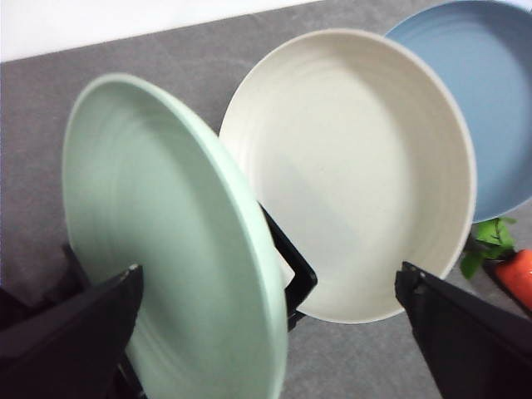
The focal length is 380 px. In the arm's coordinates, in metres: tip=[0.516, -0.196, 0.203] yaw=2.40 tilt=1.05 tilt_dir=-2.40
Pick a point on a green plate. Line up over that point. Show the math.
Green plate: pixel (158, 199)
Spot straight below the gripper: (270, 282)
Offset right in the image ≈ -0.057 m
Offset up in the image ≈ 0.074 m
Image right, in the arm's axes = (cos(yaw), sin(yaw)) = (cos(2.40), sin(2.40)) = (-0.737, 0.675)
Image up, in the arm's axes = (-sin(yaw), cos(yaw)) = (-0.675, -0.737)
Move = offset right × image right + offset up × image up = -0.057 × (-0.737, 0.675) + 0.074 × (-0.675, -0.737) = (-0.008, -0.093) m
Goal = tip + move = (0.516, -0.196) + (-0.008, -0.093) = (0.508, -0.289) m
Distance to move = √((-0.008)² + (-0.093)²) = 0.093 m
Lined up already (within 0.02 m)? 0.093 ≥ 0.02, so no
